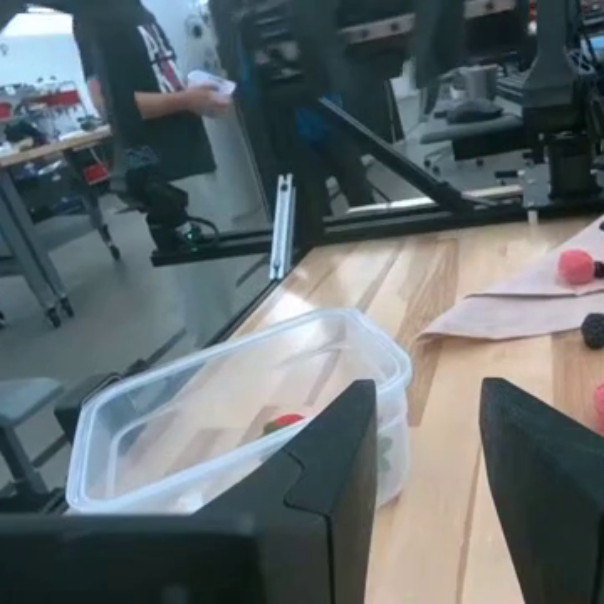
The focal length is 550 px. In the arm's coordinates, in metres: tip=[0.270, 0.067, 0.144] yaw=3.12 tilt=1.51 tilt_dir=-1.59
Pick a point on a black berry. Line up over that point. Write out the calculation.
Black berry: at (598, 328)
Where the gripper would land: below the picture
Gap right in the picture: about 0.134 m
Gap up in the picture: about 0.274 m
Picture right, in the arm's axes = (cos(yaw), sin(yaw)) = (cos(3.12), sin(3.12)) = (-1.000, 0.022)
Picture up, in the arm's axes = (-sin(yaw), cos(yaw)) = (-0.022, -1.000)
Move = gap right * picture right + gap up * picture up = 0.134 * (-1.000, 0.022) + 0.274 * (-0.022, -1.000) = (-0.140, -0.271) m
Target = tip + move = (0.270, 0.067) + (-0.140, -0.271) = (0.130, -0.204) m
Distance to move = sqrt((-0.140)^2 + (-0.271)^2) = 0.305 m
Already lined up (within 0.02 m)? 0.305 >= 0.02, so no
